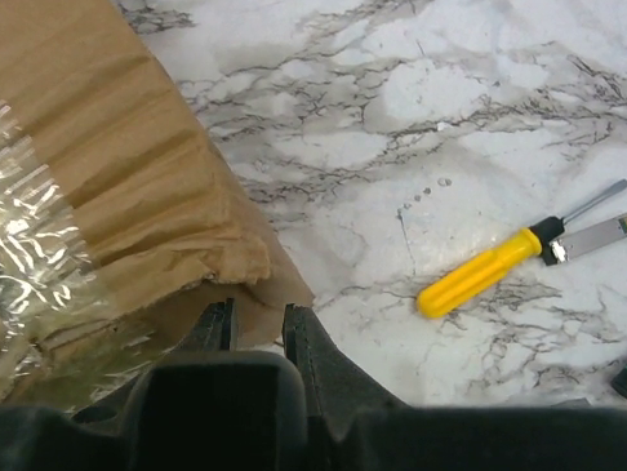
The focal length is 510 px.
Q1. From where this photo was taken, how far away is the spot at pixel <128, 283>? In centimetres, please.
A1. 13.4 centimetres, roughly.

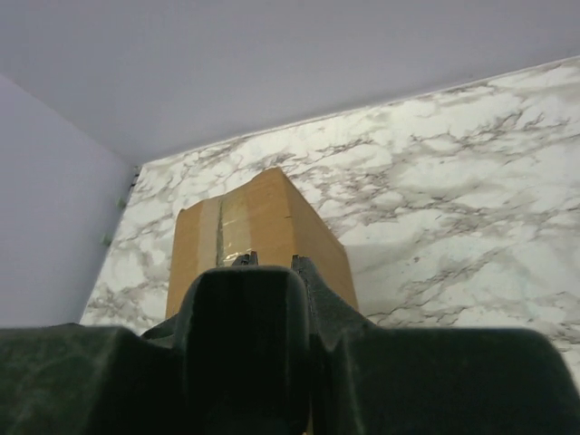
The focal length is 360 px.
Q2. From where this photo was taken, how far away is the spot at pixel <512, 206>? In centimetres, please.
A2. 43.5 centimetres, roughly.

